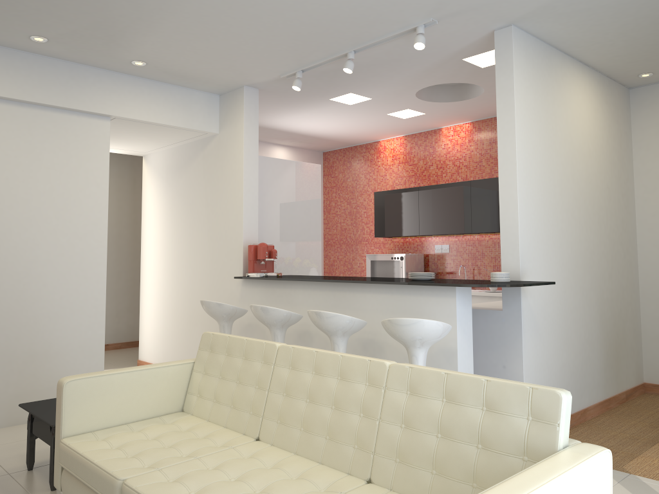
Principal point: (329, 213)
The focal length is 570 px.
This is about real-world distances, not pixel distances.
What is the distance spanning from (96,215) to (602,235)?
187 inches

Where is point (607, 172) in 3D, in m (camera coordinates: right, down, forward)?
(2.71, -0.40, 5.55)

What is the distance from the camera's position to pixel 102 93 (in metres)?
5.38

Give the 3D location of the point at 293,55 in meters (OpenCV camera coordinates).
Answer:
(-0.32, -1.41, 5.08)

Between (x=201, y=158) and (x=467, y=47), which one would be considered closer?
(x=467, y=47)

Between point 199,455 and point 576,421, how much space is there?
337cm

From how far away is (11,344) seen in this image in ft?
15.8

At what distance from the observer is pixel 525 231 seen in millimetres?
4356

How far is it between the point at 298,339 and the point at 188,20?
9.26 ft

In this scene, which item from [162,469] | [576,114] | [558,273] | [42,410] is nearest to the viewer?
[162,469]

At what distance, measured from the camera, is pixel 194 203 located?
21.5 feet

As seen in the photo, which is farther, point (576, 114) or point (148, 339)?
point (148, 339)

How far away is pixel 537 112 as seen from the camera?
15.2ft

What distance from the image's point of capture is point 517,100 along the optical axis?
4.40 m

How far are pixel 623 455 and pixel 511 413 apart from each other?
2.59 m

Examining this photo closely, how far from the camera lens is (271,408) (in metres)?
2.95

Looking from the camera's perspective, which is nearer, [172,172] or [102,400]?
[102,400]

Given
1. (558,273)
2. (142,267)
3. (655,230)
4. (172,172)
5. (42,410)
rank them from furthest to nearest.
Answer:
(142,267) → (172,172) → (655,230) → (558,273) → (42,410)

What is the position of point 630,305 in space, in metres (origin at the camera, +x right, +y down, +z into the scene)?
(3.03, 0.93, 5.74)

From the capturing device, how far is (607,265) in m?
5.40

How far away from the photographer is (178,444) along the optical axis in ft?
9.54

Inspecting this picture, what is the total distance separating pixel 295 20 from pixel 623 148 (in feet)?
12.3

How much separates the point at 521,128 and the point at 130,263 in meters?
6.78
